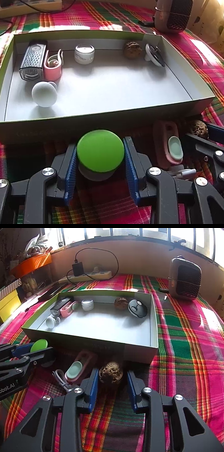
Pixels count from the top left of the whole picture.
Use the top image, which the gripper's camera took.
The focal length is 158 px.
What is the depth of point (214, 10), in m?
0.52
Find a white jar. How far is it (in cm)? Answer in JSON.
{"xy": [84, 53], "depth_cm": 19.7}
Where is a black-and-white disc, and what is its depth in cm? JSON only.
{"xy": [154, 54], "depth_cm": 22.2}
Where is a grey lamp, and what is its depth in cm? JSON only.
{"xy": [32, 62], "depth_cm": 16.1}
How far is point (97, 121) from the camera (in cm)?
12.3
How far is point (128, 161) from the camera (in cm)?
9.3
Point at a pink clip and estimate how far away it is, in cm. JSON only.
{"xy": [53, 67], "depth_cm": 18.3}
